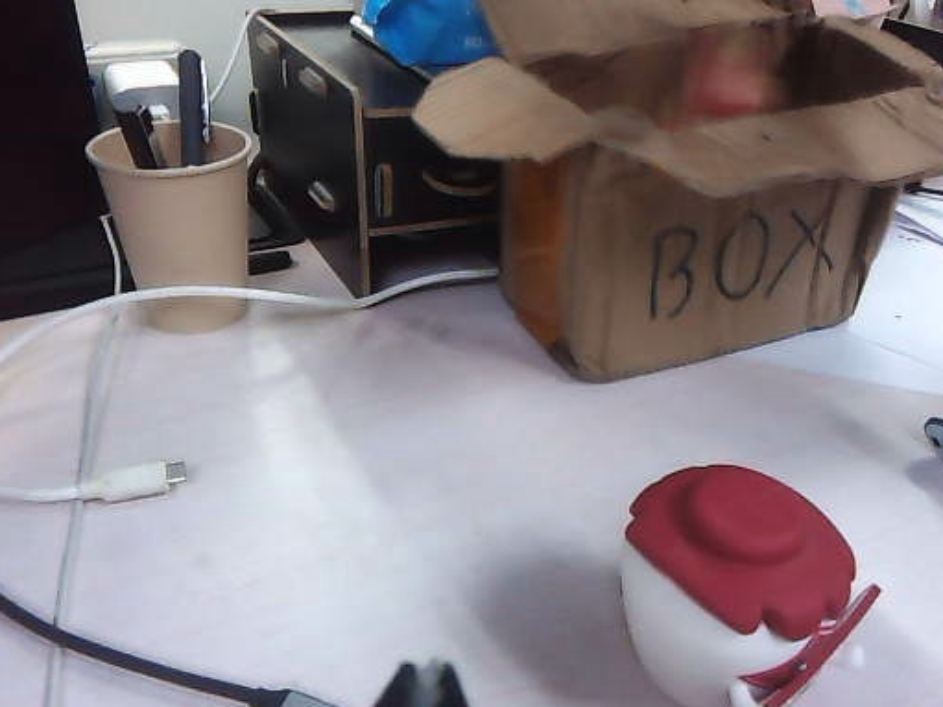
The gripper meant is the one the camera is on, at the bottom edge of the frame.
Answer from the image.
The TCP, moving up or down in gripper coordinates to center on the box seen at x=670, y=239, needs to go 63 mm down.
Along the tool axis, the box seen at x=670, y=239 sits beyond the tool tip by 307 mm.
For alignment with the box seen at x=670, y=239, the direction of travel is right.
